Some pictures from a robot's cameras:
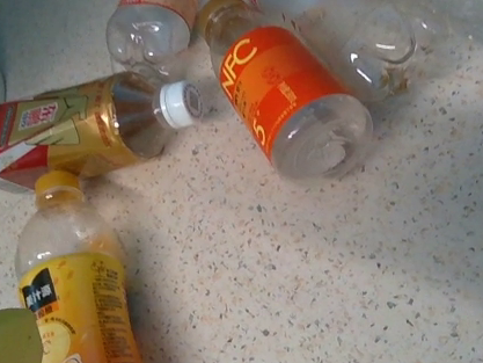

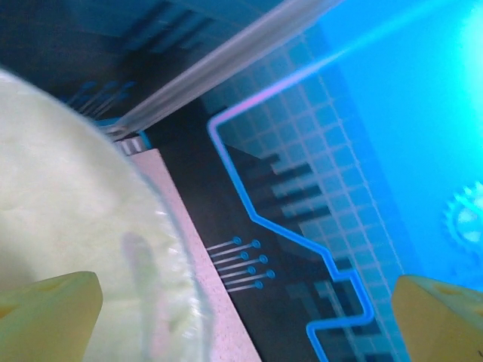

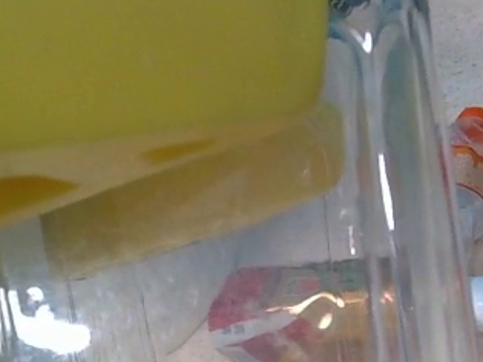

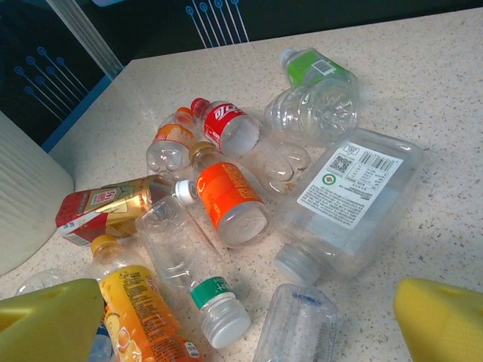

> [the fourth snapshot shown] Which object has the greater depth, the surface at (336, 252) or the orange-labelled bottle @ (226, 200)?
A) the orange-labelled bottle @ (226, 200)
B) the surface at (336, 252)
A
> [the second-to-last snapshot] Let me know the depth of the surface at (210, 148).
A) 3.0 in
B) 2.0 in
B
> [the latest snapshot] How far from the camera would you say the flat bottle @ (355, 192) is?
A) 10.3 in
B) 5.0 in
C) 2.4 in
A
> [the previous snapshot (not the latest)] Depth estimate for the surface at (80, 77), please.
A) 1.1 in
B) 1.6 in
B
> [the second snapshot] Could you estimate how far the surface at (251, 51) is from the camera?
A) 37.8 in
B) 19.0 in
B
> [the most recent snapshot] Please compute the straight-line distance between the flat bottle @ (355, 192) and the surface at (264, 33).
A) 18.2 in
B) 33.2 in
A
